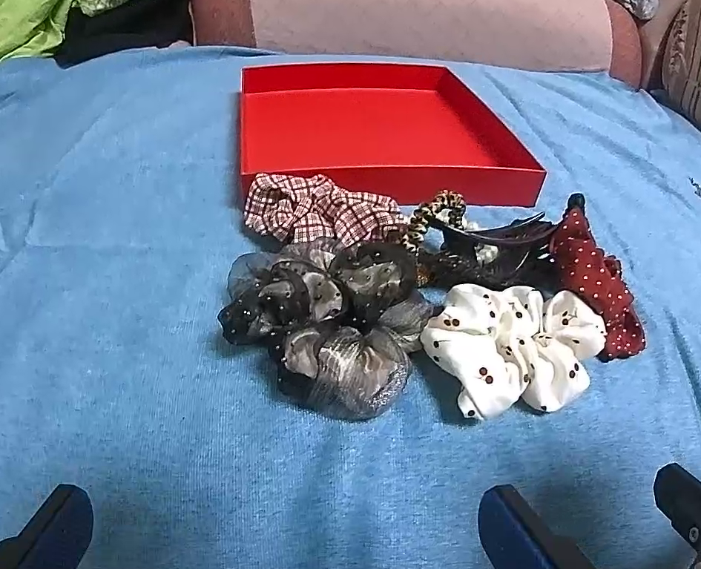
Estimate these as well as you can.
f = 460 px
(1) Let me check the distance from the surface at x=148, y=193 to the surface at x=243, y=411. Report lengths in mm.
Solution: 217
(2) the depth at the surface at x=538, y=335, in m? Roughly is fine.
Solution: 0.22
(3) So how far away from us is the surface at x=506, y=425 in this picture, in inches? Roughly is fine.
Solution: 8
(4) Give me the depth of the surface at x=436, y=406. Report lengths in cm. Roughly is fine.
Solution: 21
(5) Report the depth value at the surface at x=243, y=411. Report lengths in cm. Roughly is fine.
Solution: 21
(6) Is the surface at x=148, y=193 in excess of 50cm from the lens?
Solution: No
